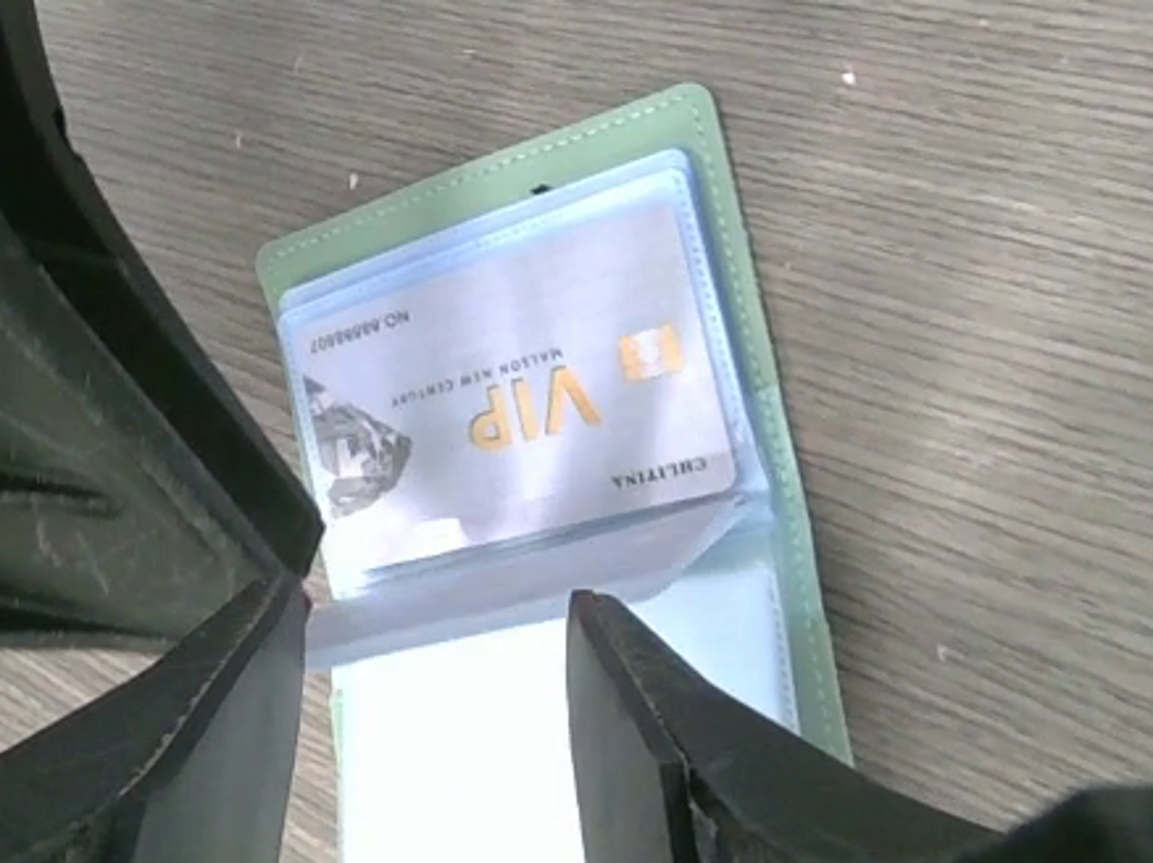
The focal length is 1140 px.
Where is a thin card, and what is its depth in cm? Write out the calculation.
Pixel: (512, 406)
Endpoints: (474, 240), (539, 533)
Span in the image = √((539 − 474)² + (533 − 240)²) = 300 px
Real span ≈ 5.9 cm
Depth = focal length × real span ÷ span in the image = 1140 × 5.9 ÷ 300 = 22.4 cm
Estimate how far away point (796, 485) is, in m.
0.201
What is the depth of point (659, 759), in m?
0.088
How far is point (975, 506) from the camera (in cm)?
19.1
